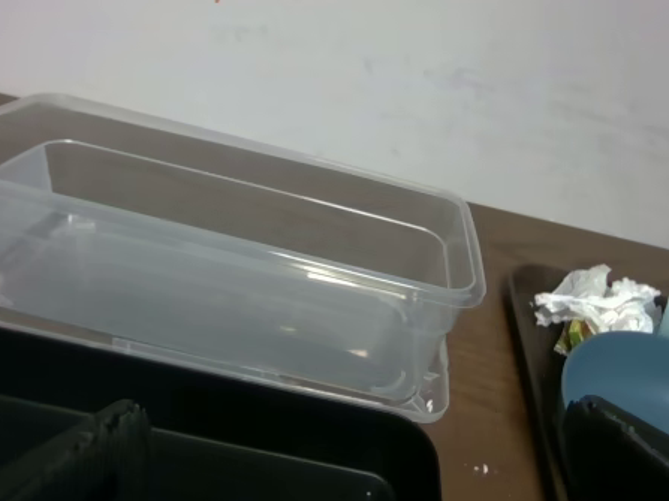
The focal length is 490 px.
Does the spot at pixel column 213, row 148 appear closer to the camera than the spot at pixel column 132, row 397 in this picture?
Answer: No
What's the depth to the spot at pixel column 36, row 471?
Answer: 6.9 centimetres
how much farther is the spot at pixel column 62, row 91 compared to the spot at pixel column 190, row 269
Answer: 31.6 centimetres
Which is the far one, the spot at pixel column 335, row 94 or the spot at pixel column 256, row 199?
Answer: The spot at pixel column 335, row 94
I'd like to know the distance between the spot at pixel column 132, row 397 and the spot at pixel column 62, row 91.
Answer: 48.6 centimetres
